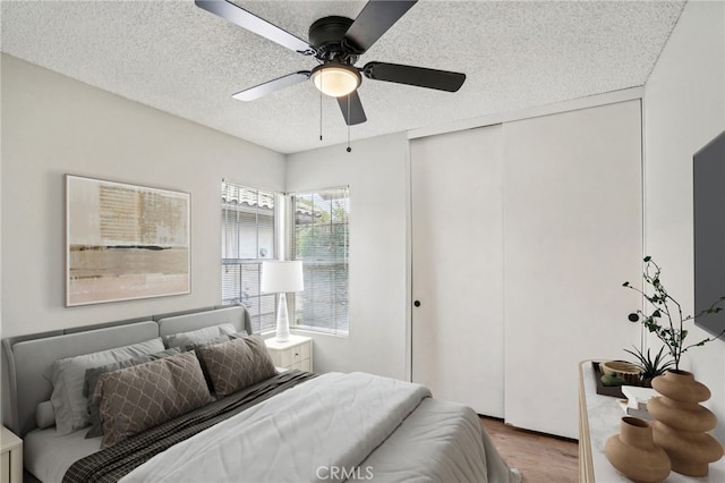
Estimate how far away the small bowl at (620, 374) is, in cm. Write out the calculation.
Edges: (600, 372), (641, 371)
Actual size: about 20.6 cm
Size in pixels = sqrt((641 - 600)^2 + (372 - 371)^2) = 41 px
Focal length: about 360 px
Depth = focal length * actual size / size in pixels = 360 * 20.6 / 41 = 180.9 cm
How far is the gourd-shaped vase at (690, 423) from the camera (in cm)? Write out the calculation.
Edges: (670, 369), (697, 477)
Actual size: about 34.1 cm
Size in pixels = sqrt((697 - 670)^2 + (477 - 369)^2) = 111 px
Depth = focal length * actual size / size in pixels = 360 * 34.1 / 111 = 110.6 cm
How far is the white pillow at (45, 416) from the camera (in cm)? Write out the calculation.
Edges: (45, 401), (45, 428)
Actual size: about 15.3 cm
Size in pixels = 428 - 401 = 27 px
Depth = focal length * actual size / size in pixels = 360 * 15.3 / 27 = 204.0 cm
